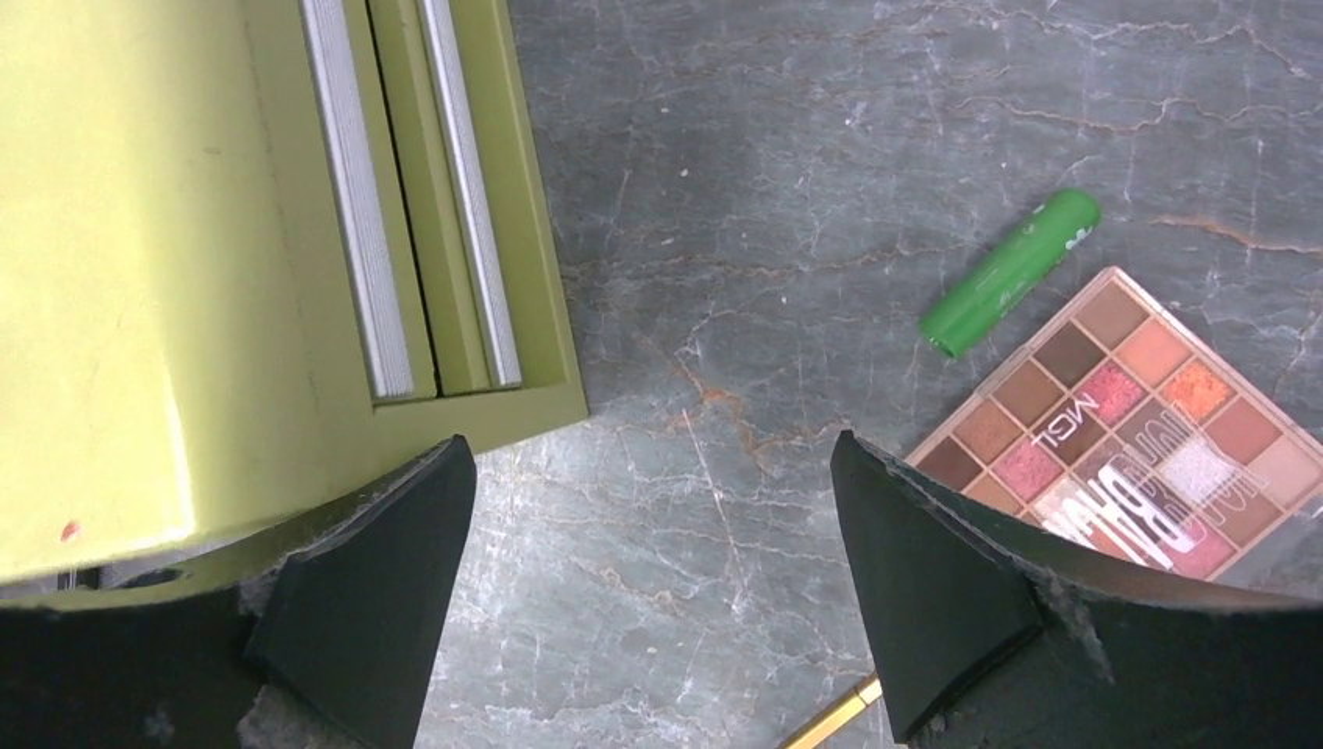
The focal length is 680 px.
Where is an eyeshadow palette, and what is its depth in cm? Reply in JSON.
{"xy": [1114, 437], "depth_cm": 23.4}
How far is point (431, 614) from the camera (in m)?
0.121
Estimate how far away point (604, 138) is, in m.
0.268
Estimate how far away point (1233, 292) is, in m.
0.232
